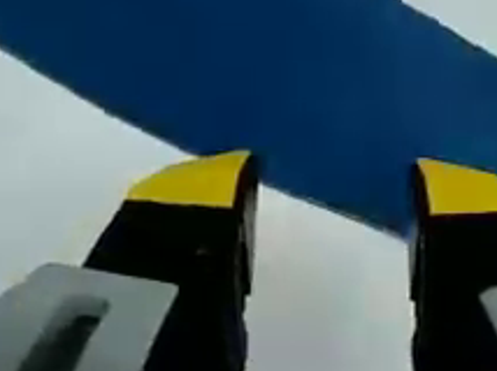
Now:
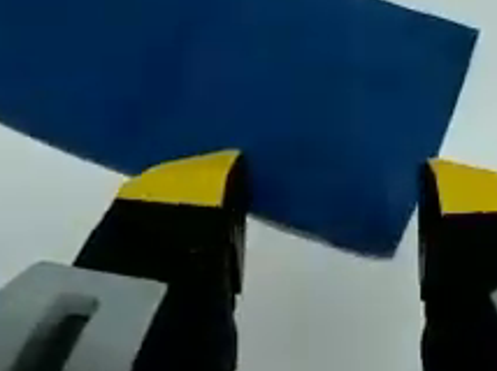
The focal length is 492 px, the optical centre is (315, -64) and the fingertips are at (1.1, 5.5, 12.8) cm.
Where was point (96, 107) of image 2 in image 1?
[194, 102]
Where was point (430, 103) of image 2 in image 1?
out of view
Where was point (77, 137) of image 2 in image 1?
[175, 126]
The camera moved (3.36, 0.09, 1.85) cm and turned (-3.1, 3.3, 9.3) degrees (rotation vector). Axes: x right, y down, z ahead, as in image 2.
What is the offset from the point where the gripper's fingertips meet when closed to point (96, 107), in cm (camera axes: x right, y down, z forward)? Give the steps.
Same point in image 1: (194, 102)
Lens distortion: too large to triangulate
Estimated depth ~ 14.8 cm
Right of the camera ~ -7.4 cm
Down from the camera ~ 5.8 cm
Offset = (right, down, depth) - fingertips = (-7.4, 5.8, 14.8) - (1.1, 5.5, 12.8) = (-8.5, 0.3, 2.0) cm
Would closing now pinch that exact spot? no
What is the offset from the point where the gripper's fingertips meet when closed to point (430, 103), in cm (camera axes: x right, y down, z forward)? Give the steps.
Same point in image 1: out of view, so can't triangulate
Estimated depth ~ 16.1 cm
Right of the camera ~ 4.0 cm
Down from the camera ~ 5.8 cm
Offset = (right, down, depth) - fingertips = (4.0, 5.8, 16.1) - (1.1, 5.5, 12.8) = (2.9, 0.3, 3.3) cm
Would closing now pinch that exact spot? no
